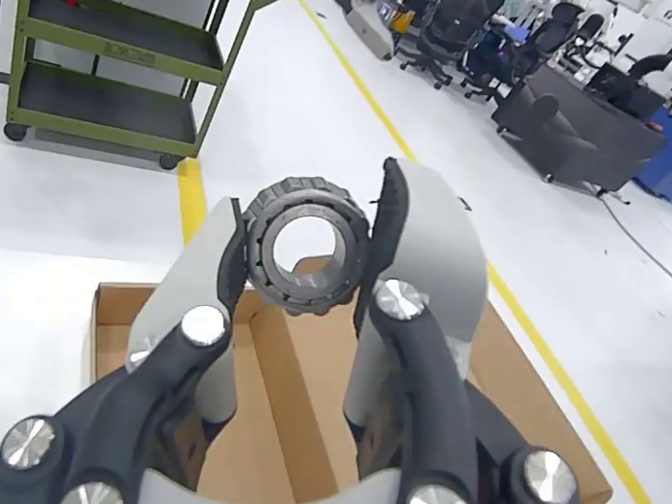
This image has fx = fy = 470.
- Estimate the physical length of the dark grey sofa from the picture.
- ~0.991 m
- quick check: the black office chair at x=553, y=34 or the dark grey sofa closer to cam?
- The dark grey sofa
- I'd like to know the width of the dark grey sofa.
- ~0.589 m
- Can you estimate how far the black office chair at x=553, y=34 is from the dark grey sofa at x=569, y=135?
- ~1.038 m
